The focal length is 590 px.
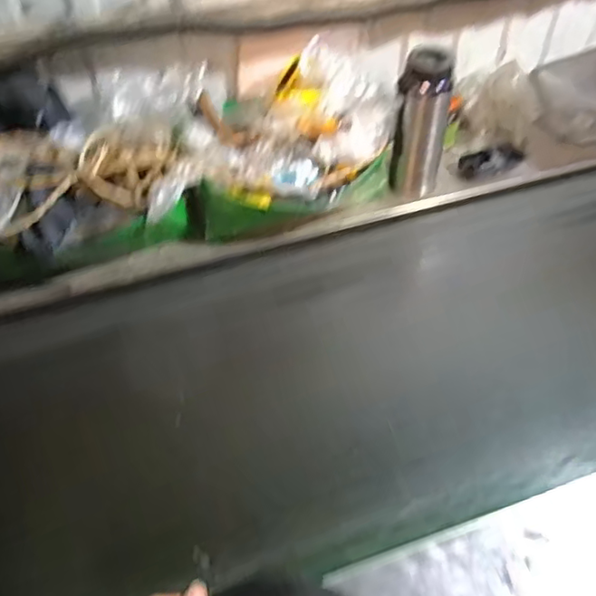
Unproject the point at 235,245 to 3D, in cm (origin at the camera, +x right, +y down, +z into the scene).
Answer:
(-10.4, -8.7, 97.2)

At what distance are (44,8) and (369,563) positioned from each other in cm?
81.2

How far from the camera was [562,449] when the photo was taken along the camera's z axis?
0.760m

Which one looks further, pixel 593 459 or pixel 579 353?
pixel 579 353

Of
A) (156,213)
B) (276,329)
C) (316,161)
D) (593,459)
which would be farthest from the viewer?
(276,329)

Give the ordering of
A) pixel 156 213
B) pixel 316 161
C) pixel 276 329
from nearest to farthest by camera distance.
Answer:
1. pixel 156 213
2. pixel 316 161
3. pixel 276 329

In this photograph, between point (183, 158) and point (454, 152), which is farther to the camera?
point (454, 152)

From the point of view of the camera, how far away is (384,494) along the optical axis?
27.61 inches

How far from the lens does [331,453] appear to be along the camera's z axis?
0.735 m

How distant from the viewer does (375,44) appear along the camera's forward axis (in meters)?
1.015

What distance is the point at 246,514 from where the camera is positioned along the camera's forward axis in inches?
27.63

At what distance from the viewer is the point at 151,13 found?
83.0 cm

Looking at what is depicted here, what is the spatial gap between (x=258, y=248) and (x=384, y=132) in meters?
0.276

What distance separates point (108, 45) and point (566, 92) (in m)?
0.910

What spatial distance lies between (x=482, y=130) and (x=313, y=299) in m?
0.431

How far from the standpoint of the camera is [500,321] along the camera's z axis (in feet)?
3.046

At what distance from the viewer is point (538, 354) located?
0.876 metres

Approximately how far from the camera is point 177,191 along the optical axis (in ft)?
2.708

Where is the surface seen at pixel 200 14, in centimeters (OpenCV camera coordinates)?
(-14.1, -41.2, 85.4)

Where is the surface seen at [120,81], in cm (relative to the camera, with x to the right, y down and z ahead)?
(-26.6, -32.3, 87.9)

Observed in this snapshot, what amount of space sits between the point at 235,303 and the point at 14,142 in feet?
1.433

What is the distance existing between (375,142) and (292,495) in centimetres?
55.0

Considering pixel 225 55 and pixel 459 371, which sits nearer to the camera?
pixel 459 371
